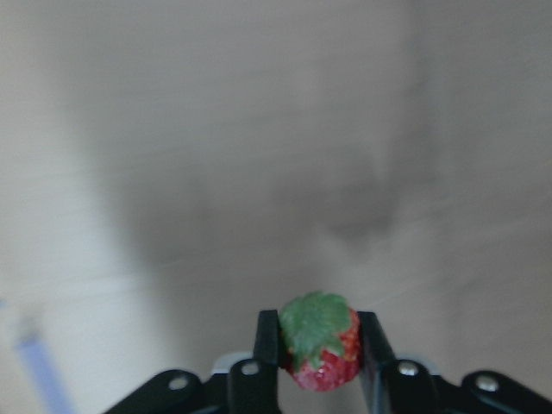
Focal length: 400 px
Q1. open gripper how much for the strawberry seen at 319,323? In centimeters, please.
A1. 2.6cm.

